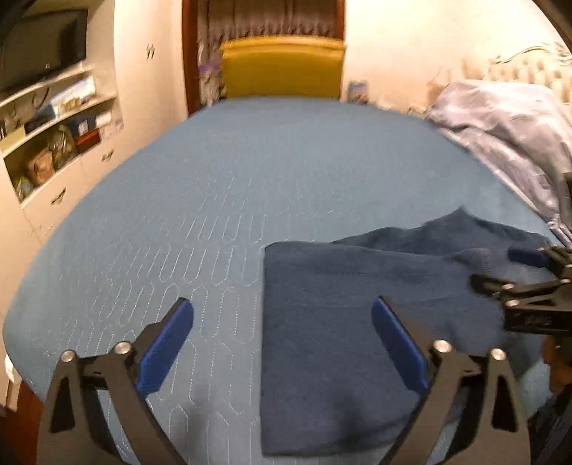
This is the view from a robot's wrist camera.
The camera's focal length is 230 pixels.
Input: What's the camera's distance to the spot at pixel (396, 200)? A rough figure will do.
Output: 16 in.
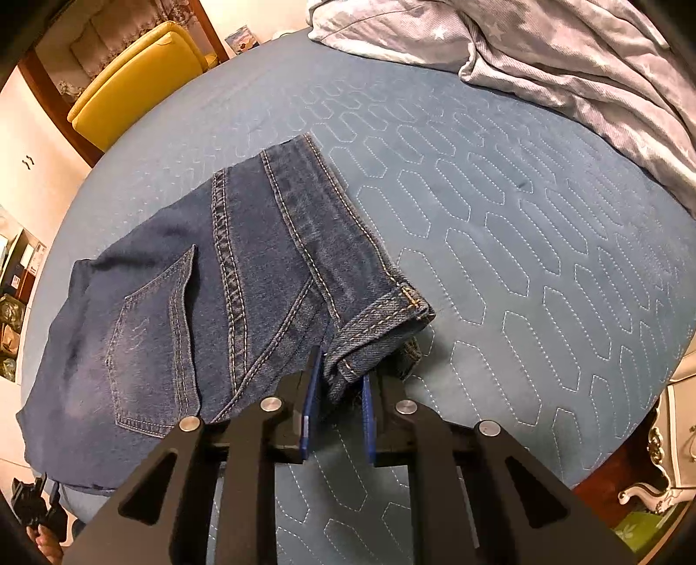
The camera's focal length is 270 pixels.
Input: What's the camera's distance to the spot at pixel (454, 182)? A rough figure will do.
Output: 7 in.
